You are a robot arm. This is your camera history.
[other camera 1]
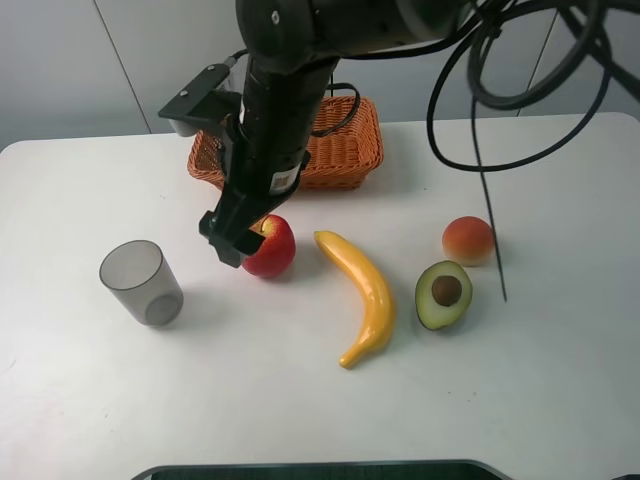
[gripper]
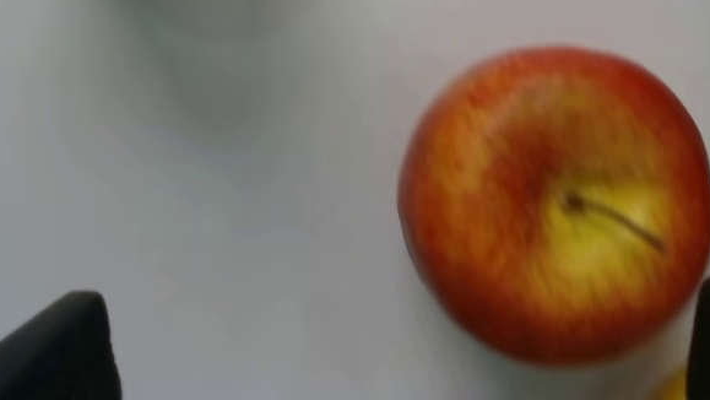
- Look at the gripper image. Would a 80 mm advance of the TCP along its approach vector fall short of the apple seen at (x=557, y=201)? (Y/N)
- N.
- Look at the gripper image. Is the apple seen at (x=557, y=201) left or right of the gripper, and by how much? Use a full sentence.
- The lateral shift required before the jaws line up with the apple seen at (x=557, y=201) is 34 mm right.
